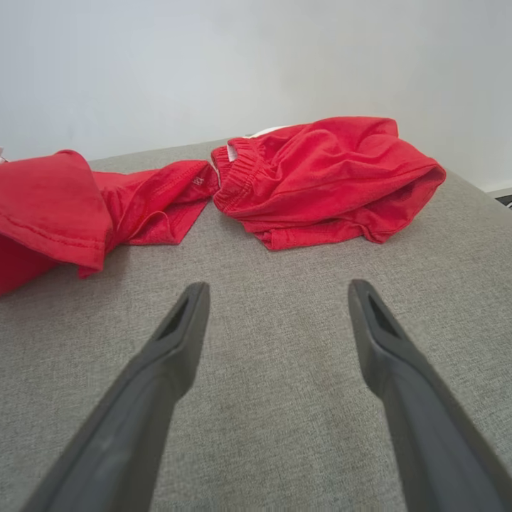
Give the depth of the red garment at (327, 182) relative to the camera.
23.6 cm
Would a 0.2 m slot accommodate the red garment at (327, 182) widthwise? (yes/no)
yes
